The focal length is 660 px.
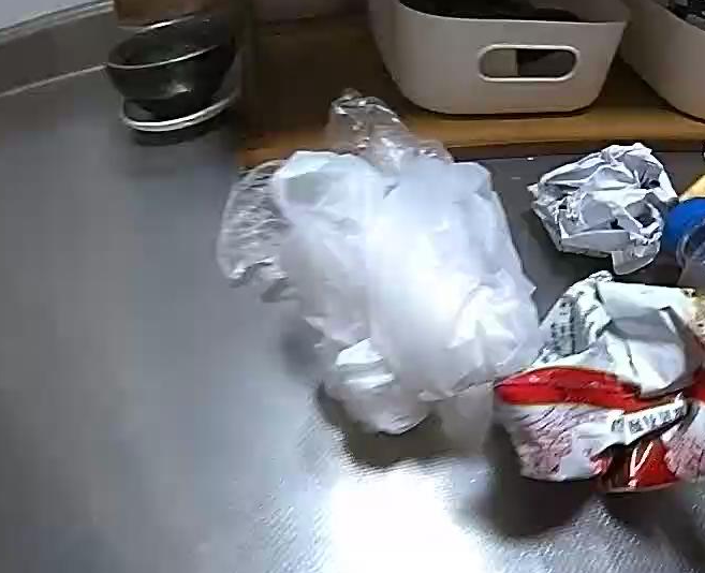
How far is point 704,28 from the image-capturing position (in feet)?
1.182

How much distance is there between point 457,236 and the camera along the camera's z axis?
0.206 metres

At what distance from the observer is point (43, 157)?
0.402 metres

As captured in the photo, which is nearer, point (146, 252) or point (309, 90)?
point (146, 252)

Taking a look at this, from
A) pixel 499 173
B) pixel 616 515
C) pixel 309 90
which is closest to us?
pixel 616 515

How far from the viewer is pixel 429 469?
0.219 meters

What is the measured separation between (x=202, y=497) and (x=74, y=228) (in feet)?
0.622

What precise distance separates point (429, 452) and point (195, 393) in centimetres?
9.4

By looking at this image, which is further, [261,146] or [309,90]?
[309,90]

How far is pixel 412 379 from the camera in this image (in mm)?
195

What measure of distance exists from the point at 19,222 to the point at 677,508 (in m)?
0.360

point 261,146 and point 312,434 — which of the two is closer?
point 312,434

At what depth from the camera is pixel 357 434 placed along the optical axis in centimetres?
23.1

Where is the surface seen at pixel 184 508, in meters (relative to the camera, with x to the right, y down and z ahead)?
(-0.060, 0.073, 0.213)

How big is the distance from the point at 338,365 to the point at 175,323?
10.6cm

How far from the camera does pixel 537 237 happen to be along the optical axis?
0.308 metres

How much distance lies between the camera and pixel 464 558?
0.193m

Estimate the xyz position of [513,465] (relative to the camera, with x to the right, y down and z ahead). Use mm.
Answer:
(56, 62, 218)

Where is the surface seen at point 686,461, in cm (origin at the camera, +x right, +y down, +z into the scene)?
(9.4, 4.8, 16.5)

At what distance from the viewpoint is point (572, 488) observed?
209 millimetres

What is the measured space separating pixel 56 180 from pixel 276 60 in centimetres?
17.6

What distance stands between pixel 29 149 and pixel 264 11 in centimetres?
21.7

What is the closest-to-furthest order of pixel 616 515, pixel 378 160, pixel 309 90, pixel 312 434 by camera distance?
pixel 616 515 < pixel 312 434 < pixel 378 160 < pixel 309 90
